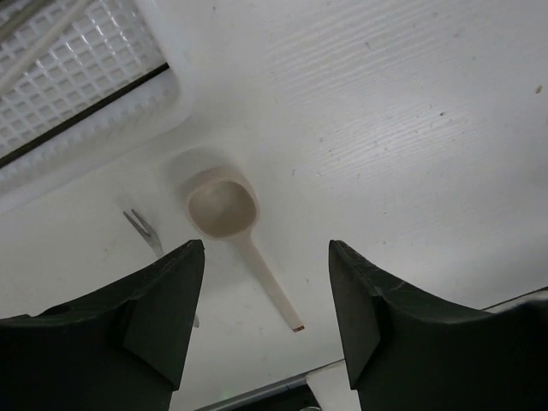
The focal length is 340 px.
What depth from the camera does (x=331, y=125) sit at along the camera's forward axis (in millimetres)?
225

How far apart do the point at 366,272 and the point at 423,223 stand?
19.7 cm

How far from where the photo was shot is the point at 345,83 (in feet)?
0.701

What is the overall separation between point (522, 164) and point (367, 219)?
0.420 ft

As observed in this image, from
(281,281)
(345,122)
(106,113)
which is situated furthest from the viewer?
(281,281)

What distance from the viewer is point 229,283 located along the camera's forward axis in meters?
0.277

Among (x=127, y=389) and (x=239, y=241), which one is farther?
(x=239, y=241)

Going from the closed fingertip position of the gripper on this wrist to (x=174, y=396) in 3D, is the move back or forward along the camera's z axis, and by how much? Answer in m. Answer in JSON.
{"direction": "back", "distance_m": 0.042}

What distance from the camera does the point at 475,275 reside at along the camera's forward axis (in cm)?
30.9

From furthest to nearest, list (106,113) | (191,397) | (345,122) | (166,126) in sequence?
(191,397), (345,122), (106,113), (166,126)

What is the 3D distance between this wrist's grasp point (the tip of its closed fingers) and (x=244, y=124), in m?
0.100

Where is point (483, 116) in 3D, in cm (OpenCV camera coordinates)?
(14.8, -6.7, 23.6)

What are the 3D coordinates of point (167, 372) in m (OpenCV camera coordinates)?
(-0.033, 0.050, 0.101)

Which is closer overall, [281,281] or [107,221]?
[107,221]

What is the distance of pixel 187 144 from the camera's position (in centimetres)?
21.9

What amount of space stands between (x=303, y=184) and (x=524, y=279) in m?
0.249

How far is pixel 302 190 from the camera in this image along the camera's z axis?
24.6cm

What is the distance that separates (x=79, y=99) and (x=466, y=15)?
23.9cm

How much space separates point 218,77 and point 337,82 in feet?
0.245

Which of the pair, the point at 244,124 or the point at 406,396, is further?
the point at 244,124

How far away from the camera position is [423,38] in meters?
0.207

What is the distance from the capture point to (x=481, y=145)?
0.247 m

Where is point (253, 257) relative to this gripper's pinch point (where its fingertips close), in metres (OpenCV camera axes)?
(-0.012, 0.021, 0.118)

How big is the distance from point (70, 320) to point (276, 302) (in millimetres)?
242

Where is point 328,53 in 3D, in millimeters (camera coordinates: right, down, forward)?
(32, -96, 204)

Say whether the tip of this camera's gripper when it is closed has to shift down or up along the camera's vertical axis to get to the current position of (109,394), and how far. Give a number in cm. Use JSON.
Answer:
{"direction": "down", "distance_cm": 2.3}

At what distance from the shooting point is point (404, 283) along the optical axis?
0.303 feet
